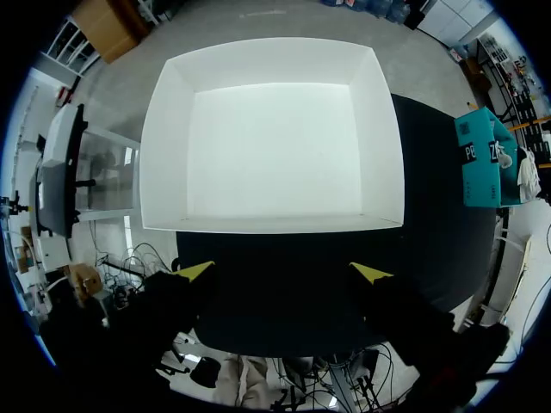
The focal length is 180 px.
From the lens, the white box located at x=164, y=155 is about 26.2 cm away.
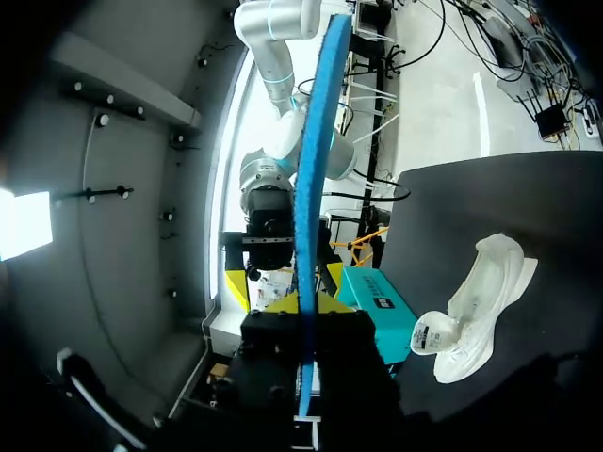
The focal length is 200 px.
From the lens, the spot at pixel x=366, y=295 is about 54.6 cm away.
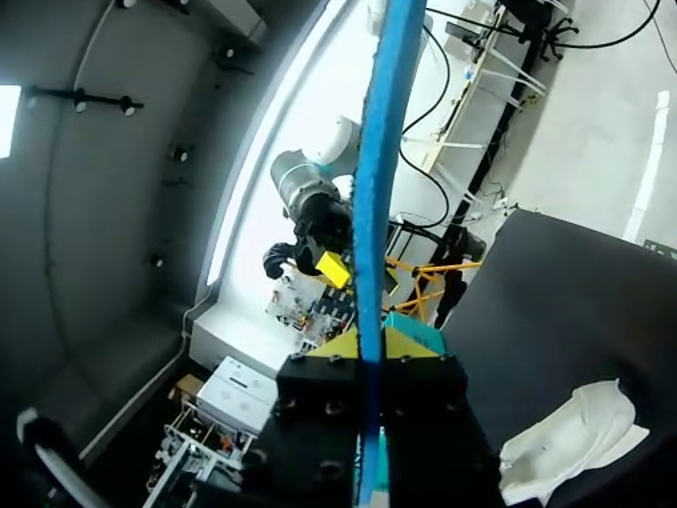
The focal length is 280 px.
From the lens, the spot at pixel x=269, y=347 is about 368.0 cm away.
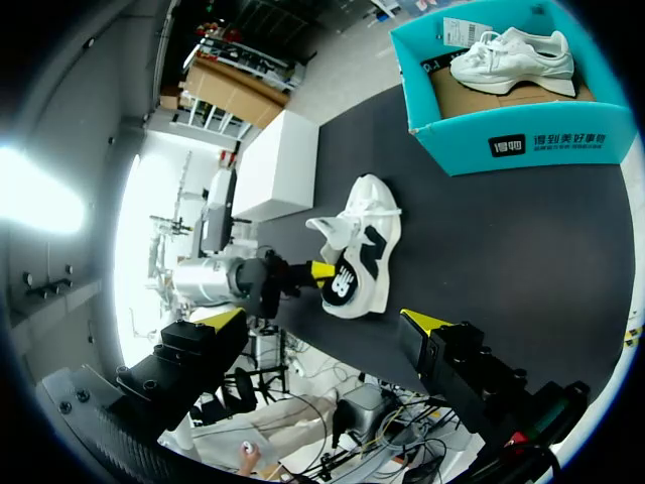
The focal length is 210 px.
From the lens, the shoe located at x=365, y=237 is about 37.4 cm away.
